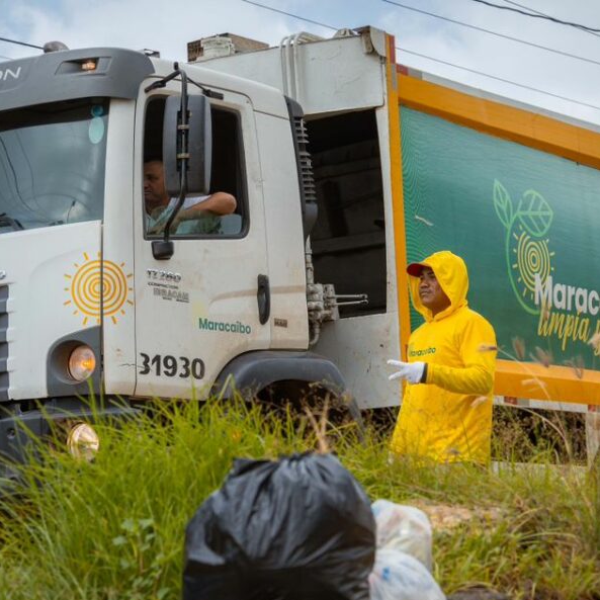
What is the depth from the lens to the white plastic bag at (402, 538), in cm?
468.4
